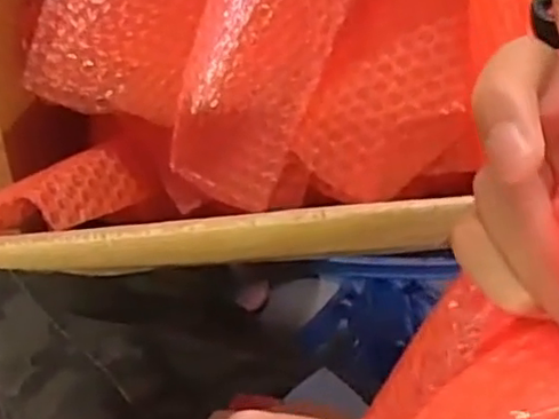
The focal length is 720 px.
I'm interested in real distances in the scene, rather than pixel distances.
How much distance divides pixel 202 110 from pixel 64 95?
8.4cm

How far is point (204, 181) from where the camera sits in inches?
16.67

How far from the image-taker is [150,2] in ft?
1.44

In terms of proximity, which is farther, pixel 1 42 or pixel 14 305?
pixel 14 305

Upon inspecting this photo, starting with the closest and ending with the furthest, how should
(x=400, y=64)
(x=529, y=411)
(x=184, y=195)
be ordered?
(x=529, y=411)
(x=400, y=64)
(x=184, y=195)

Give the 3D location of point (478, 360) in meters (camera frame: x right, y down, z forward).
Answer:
(0.063, 0.047, 0.230)

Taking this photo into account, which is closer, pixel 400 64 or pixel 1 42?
pixel 400 64

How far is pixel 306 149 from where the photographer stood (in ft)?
1.28

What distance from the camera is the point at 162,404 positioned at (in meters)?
0.50

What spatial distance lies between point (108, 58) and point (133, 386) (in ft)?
0.73

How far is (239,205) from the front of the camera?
0.42 metres

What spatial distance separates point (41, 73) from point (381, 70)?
0.20 meters

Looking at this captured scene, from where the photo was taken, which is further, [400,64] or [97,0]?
[97,0]

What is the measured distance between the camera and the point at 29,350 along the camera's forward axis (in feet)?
1.74

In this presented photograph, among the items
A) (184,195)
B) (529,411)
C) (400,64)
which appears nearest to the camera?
(529,411)

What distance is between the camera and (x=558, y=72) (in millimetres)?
214

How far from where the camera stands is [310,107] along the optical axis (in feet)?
1.30

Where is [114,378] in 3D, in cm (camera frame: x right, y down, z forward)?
(-11.3, 11.5, 50.5)

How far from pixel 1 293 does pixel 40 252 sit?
0.26m

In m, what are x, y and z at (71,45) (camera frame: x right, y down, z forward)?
(-0.125, -0.099, 0.427)

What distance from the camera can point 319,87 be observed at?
0.40 meters

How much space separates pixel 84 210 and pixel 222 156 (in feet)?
0.28

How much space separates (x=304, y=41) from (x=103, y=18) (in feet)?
0.42
